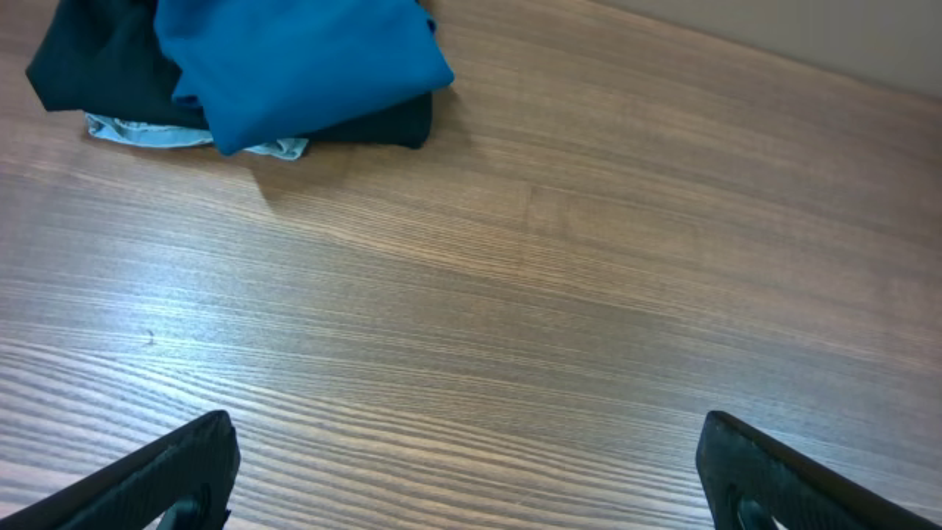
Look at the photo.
How far do I shift left or right to line up with the blue fabric @ [296, 65], in mm? Answer in a sentence.
Relative to the jaws, the side-to-side position of the blue fabric @ [296, 65] is 120 millimeters left.

If the gripper moves 120 millimeters in the direction it points, is it still short of the dark garment @ [99, 72], or not? Yes or no?
Yes.

In the end effector's frame, what is the left/right and up/down move toward the dark garment @ [99, 72], in mm? Answer in a sentence.
To aim the arm at the dark garment @ [99, 72], jog it 267 millimeters left and 48 millimeters up.

In the end effector frame, what up/down move lines me up with the blue fabric @ [296, 65], in mm? Answer in a sentence.
In the gripper's frame, the blue fabric @ [296, 65] sits relative to its pointing line, up or down, at 52 millimeters up.

how much further does the gripper need to advance to be level with the blue fabric @ [296, 65]
In mm, please. Answer in a sentence.
The remaining forward travel before the fingers are even with the blue fabric @ [296, 65] is 282 millimeters.

